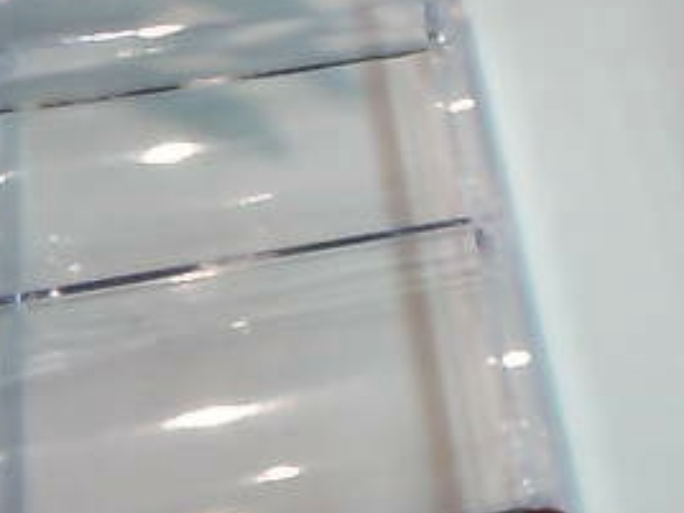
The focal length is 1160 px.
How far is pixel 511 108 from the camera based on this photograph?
18.3cm

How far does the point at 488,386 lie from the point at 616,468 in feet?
0.069

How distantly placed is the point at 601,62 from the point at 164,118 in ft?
0.231

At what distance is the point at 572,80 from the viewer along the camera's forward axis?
184 mm

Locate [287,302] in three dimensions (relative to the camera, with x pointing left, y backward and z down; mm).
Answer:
(8, -174, 7)

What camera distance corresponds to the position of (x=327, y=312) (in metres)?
0.172

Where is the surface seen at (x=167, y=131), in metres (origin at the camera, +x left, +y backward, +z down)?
(0.027, -0.187, -0.020)

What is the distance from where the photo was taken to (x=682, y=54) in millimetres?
184

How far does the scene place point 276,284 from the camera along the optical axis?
0.175 meters

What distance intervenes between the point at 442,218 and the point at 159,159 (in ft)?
0.147

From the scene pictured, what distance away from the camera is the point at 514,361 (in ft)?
0.547

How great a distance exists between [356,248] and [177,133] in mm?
35

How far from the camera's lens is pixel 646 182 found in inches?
6.92

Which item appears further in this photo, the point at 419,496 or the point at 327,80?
the point at 327,80

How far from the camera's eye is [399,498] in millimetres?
161

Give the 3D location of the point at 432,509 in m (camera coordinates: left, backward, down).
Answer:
(-0.012, -0.160, 0.034)

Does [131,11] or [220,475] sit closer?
[220,475]

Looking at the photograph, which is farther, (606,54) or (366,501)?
(606,54)

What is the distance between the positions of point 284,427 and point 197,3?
7.3 cm

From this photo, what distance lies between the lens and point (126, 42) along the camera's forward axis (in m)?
0.194
